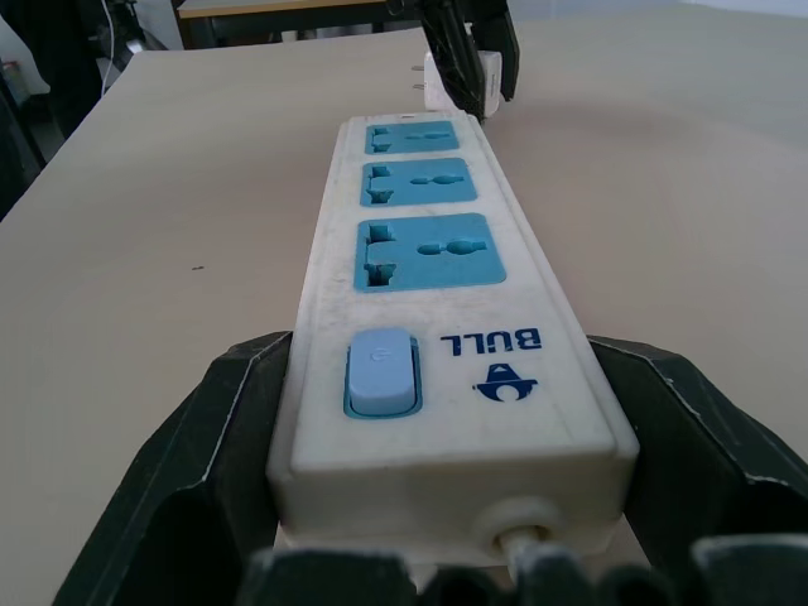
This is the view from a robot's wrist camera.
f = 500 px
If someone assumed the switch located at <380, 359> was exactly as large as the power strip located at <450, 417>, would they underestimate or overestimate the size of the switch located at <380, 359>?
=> overestimate
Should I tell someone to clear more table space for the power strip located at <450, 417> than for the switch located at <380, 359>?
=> yes
